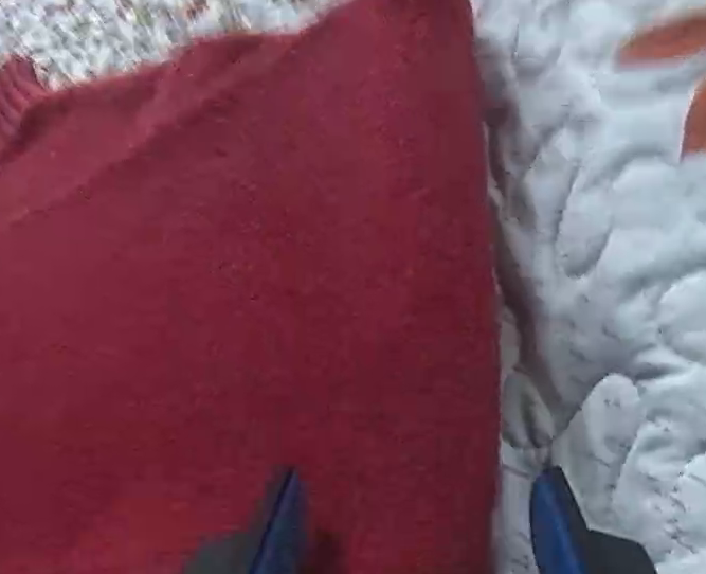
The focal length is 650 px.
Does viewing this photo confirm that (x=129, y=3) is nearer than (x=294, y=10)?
No

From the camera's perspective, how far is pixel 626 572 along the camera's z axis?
0.263 feet

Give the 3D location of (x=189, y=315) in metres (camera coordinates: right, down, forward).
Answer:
(-0.044, 0.007, 0.172)

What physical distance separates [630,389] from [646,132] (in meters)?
0.06

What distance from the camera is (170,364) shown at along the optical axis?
168mm

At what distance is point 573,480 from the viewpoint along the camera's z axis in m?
0.13

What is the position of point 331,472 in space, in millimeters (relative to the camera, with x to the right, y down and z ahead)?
(-5, 37, 128)

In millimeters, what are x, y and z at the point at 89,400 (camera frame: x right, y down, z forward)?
(-76, 31, 175)

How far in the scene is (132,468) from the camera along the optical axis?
0.523 feet

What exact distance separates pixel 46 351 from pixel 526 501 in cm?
15.2

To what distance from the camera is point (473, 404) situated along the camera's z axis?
0.414 ft

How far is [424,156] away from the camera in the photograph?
15.5 centimetres

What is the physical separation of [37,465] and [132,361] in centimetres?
4.6

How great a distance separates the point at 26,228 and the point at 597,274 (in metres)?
0.20

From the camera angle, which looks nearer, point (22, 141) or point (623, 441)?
point (623, 441)

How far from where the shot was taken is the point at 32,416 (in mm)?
182

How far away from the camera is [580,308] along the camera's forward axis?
13.7cm

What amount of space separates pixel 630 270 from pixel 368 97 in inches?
3.13

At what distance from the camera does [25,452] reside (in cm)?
17.8

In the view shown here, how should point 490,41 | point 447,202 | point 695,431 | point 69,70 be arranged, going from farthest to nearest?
point 69,70 → point 490,41 → point 447,202 → point 695,431

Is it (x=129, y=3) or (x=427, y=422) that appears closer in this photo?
(x=427, y=422)

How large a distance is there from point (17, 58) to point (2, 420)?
0.658ft

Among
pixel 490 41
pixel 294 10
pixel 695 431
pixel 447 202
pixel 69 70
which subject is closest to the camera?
pixel 695 431
